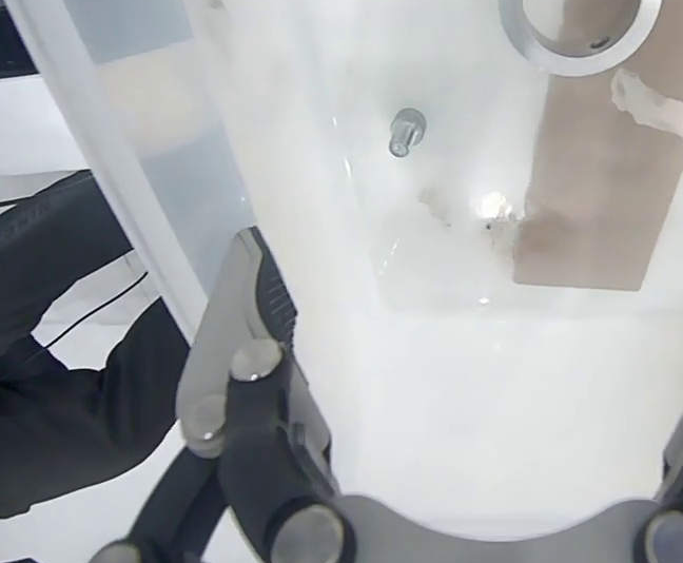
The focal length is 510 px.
> Please compute the straight-line distance between point (13, 88) and the bolt @ (407, 130).
around 24.7 in
> I'm checking: the bolt @ (407, 130) further than 12 in from the camera?
nope
> Which is farther away in this picture, point (13, 88) or point (306, 186)?
point (13, 88)
